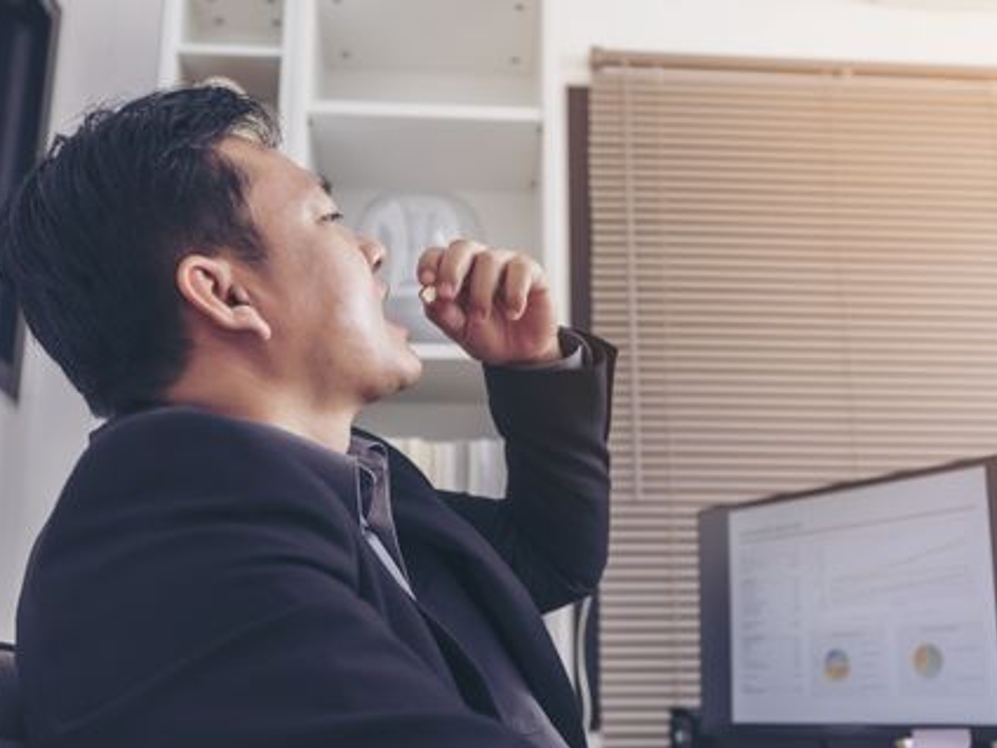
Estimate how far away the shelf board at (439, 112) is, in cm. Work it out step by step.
Edges: (310, 107), (541, 115)
Real span ≈ 36.2 cm
Span in the image = √((541 − 310)² + (115 − 107)²) = 231 px
Focal length ≈ 1210 px
Depth = focal length × real span / span in the image = 1210 × 36.2 / 231 = 189.6 cm
